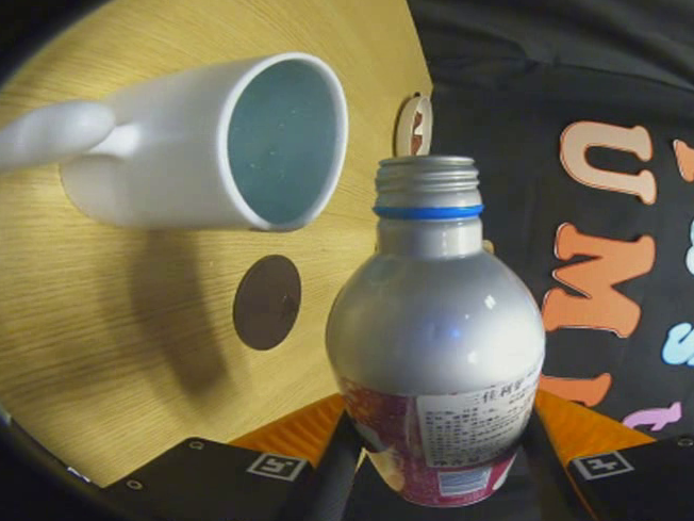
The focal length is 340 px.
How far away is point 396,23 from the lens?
19.30 inches

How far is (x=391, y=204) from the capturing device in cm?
9.3

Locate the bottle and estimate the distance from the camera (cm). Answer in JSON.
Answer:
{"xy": [433, 318], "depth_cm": 8.4}

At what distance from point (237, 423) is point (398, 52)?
70.5 centimetres

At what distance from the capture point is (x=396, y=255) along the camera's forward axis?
0.318 feet

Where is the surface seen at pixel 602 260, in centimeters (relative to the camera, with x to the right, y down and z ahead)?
(64.8, 0.0, 70.2)

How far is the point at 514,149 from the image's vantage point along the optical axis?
0.798m

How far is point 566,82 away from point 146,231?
106.6 centimetres

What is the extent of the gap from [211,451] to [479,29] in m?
1.105

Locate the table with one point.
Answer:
(92, 339)

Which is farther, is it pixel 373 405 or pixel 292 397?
pixel 292 397

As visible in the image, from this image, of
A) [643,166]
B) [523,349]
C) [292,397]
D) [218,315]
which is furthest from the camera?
[643,166]

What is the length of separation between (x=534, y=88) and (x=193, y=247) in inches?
39.32

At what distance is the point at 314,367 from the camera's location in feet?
1.390

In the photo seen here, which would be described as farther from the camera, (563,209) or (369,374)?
(563,209)

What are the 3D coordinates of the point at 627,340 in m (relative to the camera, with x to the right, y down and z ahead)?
(0.729, 0.256, 0.663)

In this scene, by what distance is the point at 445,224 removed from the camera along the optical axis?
3.50 inches

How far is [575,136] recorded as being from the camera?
0.715 meters

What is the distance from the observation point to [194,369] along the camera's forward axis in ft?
0.743
